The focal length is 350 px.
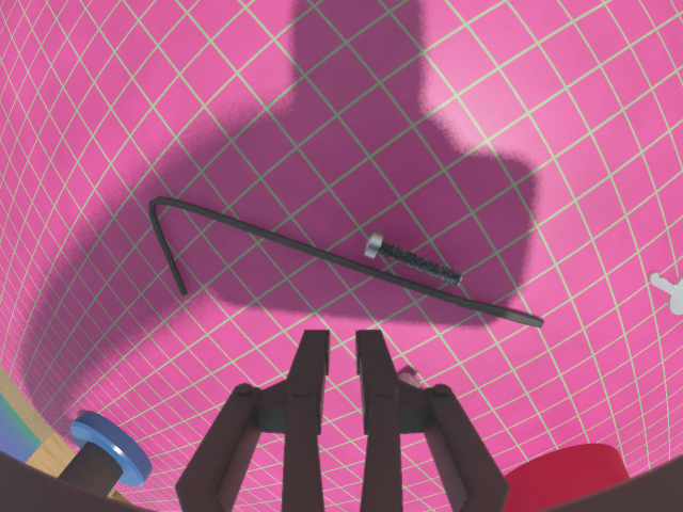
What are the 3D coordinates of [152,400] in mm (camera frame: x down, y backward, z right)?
(103, -214, -135)

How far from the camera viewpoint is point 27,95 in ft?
0.473

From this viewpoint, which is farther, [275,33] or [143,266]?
[143,266]

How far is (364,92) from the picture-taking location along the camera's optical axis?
0.403ft

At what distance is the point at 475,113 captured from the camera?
11.9 cm

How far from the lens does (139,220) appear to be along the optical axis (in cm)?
16.0

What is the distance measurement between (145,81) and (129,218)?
0.070m

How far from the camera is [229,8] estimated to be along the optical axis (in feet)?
0.382

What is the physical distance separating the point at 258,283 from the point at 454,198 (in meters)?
0.093

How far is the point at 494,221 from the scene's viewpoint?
0.132 m

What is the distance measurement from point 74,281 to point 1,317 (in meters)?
0.175

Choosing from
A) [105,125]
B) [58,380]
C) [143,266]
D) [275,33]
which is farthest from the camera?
[58,380]

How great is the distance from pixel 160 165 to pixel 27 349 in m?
0.272

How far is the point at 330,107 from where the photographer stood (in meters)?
0.127

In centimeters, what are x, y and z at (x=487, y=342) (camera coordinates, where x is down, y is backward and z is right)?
(4.0, -15.2, 6.8)

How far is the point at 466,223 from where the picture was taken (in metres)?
0.134

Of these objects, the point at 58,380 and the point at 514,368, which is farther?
the point at 58,380
